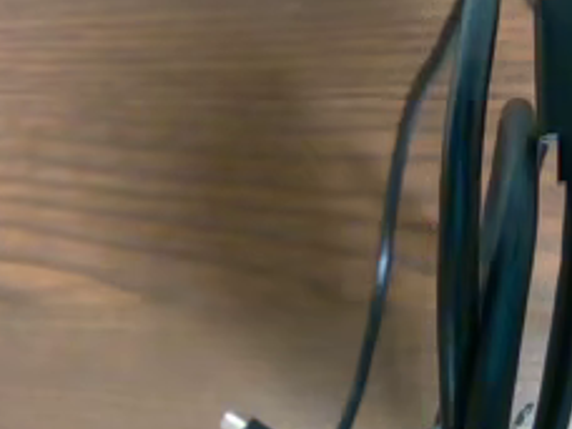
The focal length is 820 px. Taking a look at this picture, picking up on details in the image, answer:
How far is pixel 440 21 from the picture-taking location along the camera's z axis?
1.094ft

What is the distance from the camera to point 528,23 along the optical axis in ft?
1.032

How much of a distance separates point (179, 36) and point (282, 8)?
5.3 centimetres

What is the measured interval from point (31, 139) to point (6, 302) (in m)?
0.079

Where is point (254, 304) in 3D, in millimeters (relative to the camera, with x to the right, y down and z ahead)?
(-12, 39, 362)

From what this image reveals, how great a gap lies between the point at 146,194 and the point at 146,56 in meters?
0.064

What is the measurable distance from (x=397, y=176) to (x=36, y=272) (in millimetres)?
185

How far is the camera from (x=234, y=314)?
0.366m

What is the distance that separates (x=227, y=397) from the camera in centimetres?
36.4

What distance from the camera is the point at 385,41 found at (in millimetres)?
344

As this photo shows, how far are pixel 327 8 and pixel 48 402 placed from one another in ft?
0.730

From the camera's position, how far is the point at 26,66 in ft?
1.408

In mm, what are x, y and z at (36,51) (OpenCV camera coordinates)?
(-117, -79, 427)

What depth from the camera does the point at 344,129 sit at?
34.9 cm

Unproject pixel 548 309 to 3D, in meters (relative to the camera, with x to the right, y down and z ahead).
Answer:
(0.101, 0.037, 0.301)

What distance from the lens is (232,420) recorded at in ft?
1.188

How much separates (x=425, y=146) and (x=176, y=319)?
0.448 ft

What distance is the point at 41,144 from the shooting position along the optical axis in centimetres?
42.1
